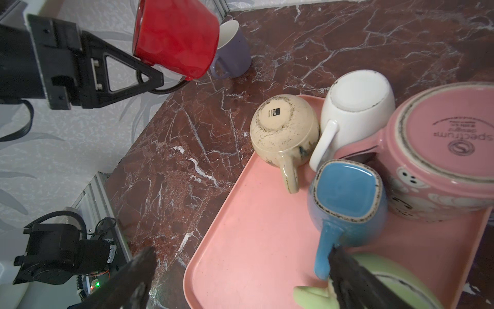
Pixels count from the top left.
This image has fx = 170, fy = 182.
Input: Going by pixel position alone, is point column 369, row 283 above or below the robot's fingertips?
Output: below
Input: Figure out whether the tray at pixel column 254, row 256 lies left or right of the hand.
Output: right
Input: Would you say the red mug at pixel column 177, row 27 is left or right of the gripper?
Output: left
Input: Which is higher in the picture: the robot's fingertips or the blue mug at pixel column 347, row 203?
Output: the blue mug at pixel column 347, row 203
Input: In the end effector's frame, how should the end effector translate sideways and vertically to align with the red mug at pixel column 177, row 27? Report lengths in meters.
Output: left 0.064 m; up 0.118 m
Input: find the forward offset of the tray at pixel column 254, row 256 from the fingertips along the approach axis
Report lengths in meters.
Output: 0.108 m
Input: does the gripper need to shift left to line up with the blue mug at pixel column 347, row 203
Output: no
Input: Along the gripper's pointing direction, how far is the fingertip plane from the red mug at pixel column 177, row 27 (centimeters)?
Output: 16.2 cm
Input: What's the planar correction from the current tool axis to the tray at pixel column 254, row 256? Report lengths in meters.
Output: right 0.024 m; down 0.158 m
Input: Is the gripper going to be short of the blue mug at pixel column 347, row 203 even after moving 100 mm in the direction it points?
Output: no
